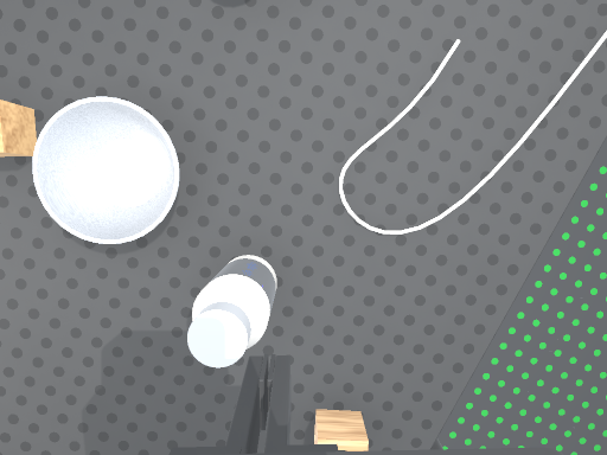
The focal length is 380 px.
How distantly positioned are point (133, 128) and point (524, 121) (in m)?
0.29

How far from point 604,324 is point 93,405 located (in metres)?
1.41

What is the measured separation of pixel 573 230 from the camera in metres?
1.14

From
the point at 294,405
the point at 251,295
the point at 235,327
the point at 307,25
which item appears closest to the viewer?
the point at 235,327

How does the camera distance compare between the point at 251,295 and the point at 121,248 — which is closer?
the point at 251,295

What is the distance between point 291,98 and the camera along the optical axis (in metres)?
0.28

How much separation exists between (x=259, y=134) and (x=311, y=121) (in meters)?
0.04

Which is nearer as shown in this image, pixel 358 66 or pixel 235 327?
pixel 235 327

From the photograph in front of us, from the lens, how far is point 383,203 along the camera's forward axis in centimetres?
29.1

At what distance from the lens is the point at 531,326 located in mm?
1168

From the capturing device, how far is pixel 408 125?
28.5cm

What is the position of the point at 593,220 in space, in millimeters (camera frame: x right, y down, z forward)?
(870, -20, 1133)

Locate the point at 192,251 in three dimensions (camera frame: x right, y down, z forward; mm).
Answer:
(-86, 19, 294)

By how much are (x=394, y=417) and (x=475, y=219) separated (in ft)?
0.57

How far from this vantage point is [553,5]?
0.28m

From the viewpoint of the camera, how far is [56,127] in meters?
0.26

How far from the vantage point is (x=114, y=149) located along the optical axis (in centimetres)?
28.2
